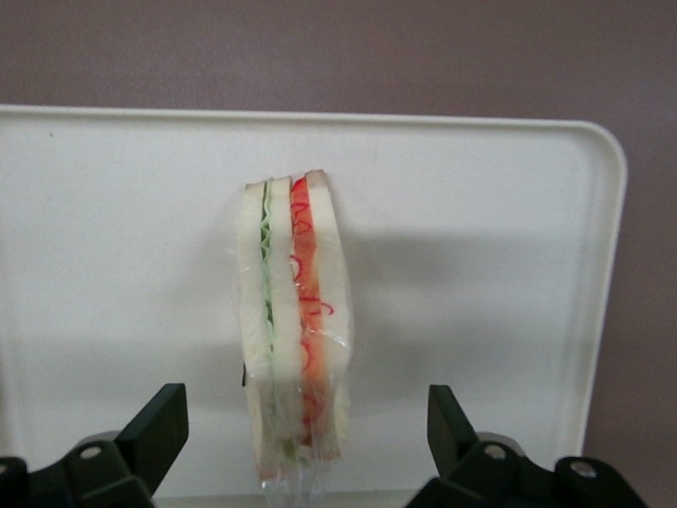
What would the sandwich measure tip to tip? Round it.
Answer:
15 cm
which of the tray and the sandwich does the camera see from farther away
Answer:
the tray
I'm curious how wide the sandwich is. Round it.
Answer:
5 cm
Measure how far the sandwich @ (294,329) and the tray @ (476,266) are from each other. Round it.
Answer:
13 cm
